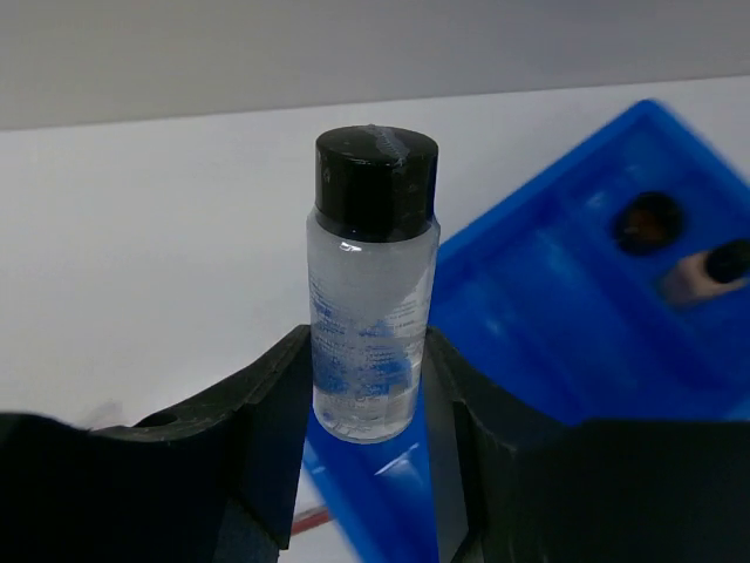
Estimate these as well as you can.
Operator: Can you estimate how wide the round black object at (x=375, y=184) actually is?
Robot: Looks like 2.7 cm.
